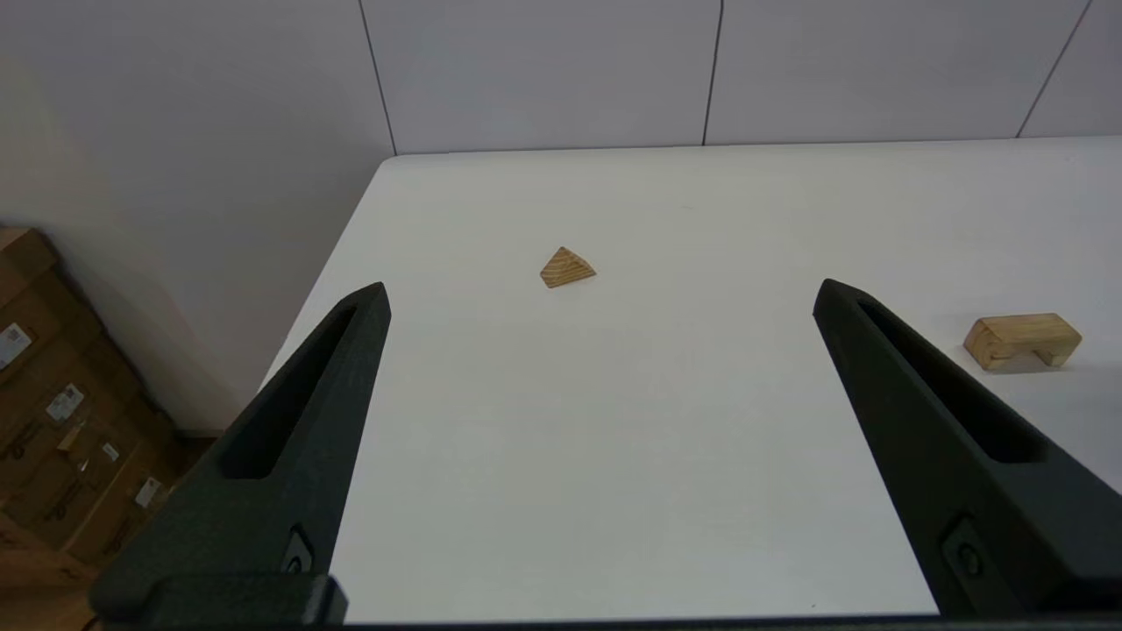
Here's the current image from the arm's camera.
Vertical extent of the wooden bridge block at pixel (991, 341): 4.0 centimeters
